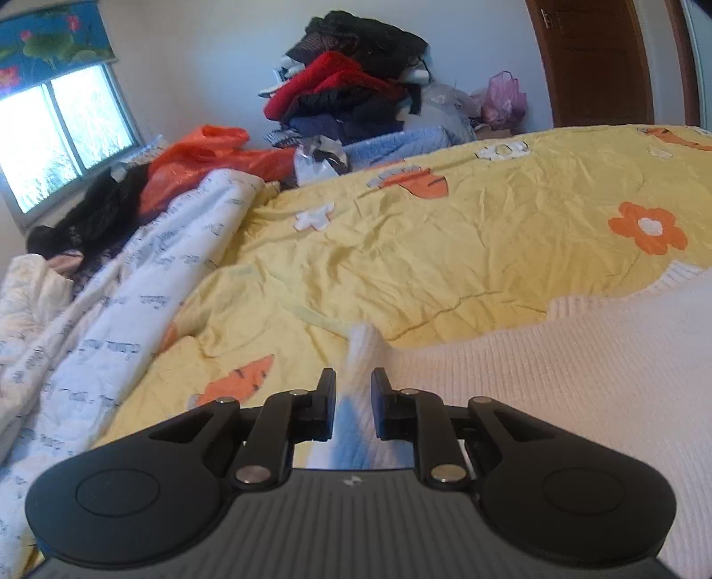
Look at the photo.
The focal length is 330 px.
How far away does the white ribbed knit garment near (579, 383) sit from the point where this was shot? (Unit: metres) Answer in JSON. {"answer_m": 0.148}
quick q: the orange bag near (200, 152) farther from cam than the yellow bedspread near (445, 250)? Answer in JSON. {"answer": true}
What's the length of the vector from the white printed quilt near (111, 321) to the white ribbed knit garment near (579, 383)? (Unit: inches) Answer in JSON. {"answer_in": 17.4}
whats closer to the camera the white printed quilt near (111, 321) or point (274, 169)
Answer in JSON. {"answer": "white printed quilt near (111, 321)"}
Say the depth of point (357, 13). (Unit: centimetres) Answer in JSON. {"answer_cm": 154.1}
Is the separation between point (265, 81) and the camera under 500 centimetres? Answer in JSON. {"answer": true}
